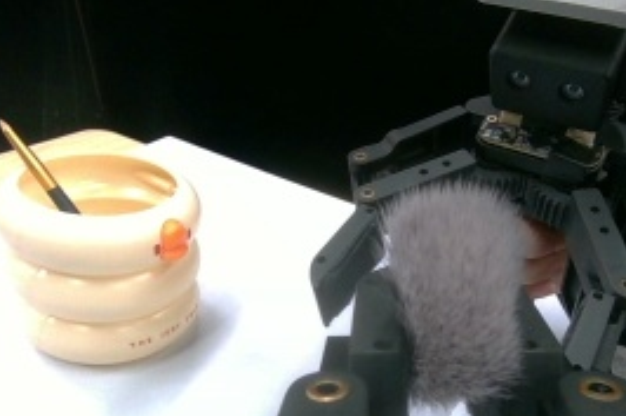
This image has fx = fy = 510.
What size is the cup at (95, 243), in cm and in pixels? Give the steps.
Actual span ≈ 12.3 cm
Edge pixels: (95, 156), (95, 363)
Span in the image = 363 − 156 = 207 px
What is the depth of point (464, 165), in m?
0.19
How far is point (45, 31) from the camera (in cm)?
115.4
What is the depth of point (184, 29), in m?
1.09
